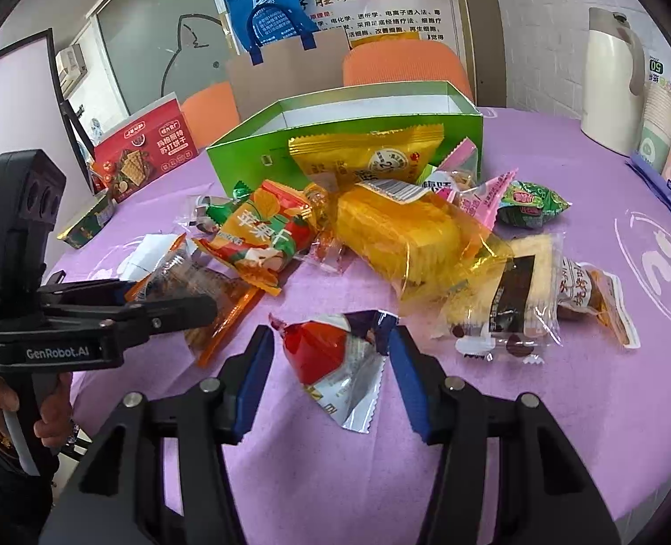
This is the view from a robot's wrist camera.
the spot at pixel (423, 418) or the spot at pixel (300, 479) in front:
spot at pixel (423, 418)
the red packet at pixel (329, 356) or the spot at pixel (356, 223) in front:
red packet at pixel (329, 356)
the spot at pixel (401, 201) or the spot at pixel (290, 107) in front:
spot at pixel (401, 201)
the spot at pixel (281, 379) or the spot at pixel (308, 83) in front:
spot at pixel (281, 379)
line length the red packet at pixel (329, 356) to the spot at pixel (290, 107) (cm):
42.4
